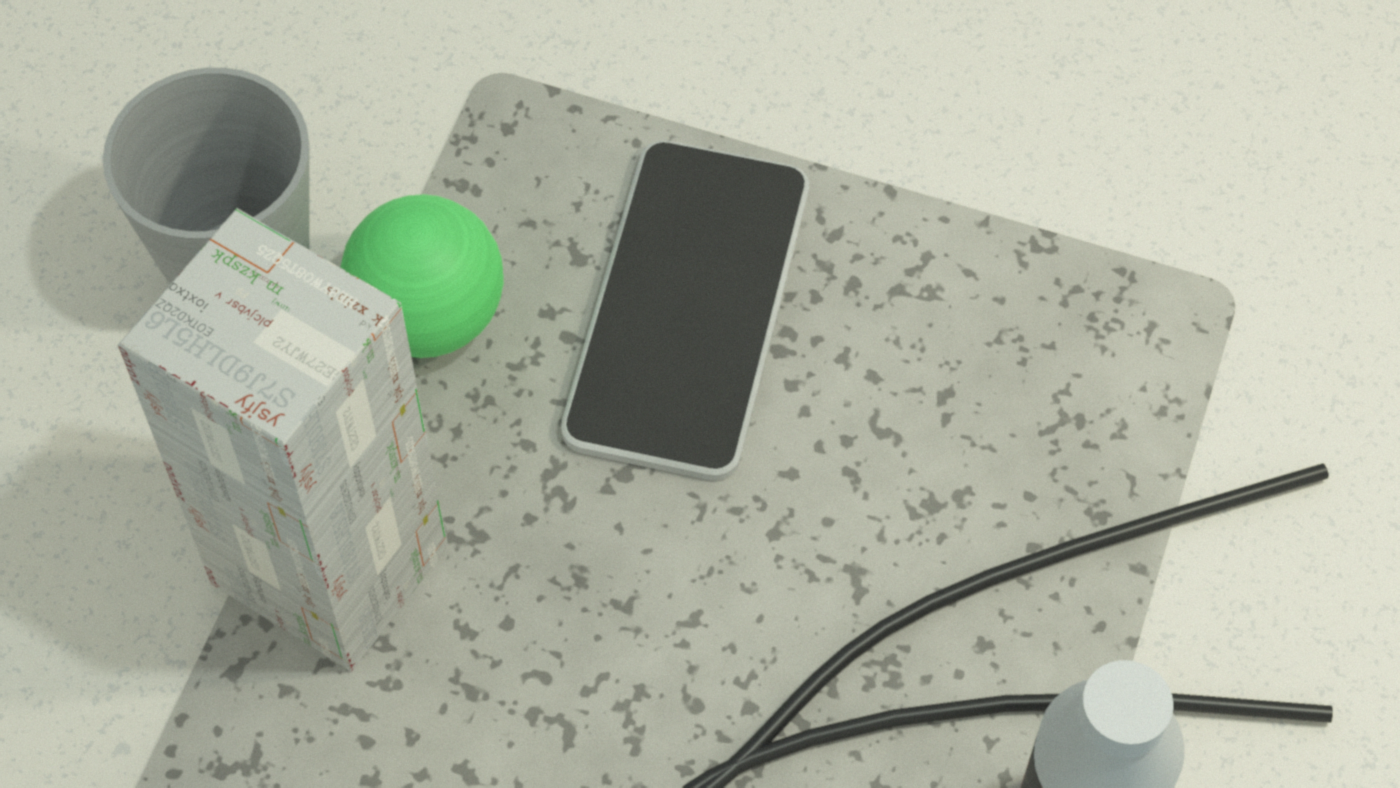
The depth of the ball at (430, 269) is 103.0 centimetres.
The photo places the box at (291, 435) at a depth of 84.9 centimetres.
Between the bottle at (1109, 733) and the box at (291, 435), the distance is 28.8 centimetres.
The camera sees the phone at (687, 311) at a depth of 108.4 centimetres.
The distance from the phone at (687, 311) to the ball at (430, 269) is 11.6 centimetres.
